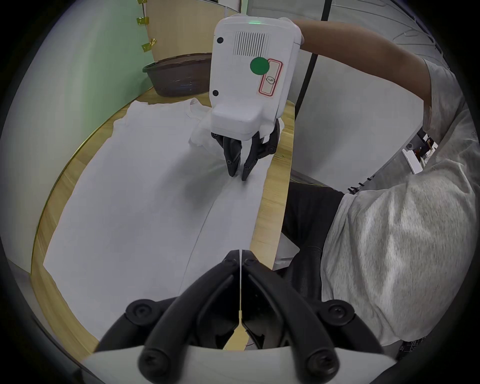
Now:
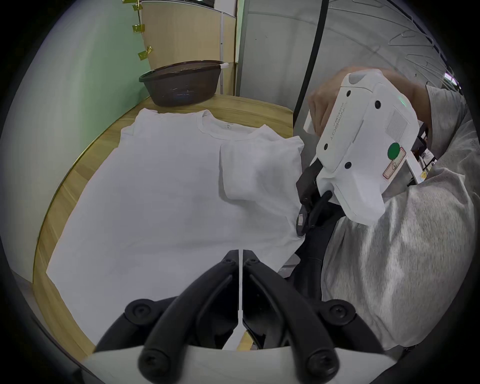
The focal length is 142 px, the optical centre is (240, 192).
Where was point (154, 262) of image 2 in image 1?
[152, 245]
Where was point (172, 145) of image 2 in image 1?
[174, 132]
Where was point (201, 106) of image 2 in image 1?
[203, 97]
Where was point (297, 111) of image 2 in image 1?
[299, 104]
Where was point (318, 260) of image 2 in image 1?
[317, 249]
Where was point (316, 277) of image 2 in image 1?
[315, 265]
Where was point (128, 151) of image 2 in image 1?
[130, 138]
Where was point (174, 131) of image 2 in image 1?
[177, 120]
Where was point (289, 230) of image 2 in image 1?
moved
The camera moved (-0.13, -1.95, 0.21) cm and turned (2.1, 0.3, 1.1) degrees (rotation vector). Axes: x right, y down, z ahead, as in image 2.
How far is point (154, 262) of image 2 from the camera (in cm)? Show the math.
Same point in image 1: (152, 245)
Lens distortion: too large to triangulate
Depth ≈ 18.4 cm
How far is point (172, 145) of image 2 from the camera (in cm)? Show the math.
Same point in image 1: (174, 132)
Lens distortion: too large to triangulate
Depth ≈ 32.7 cm
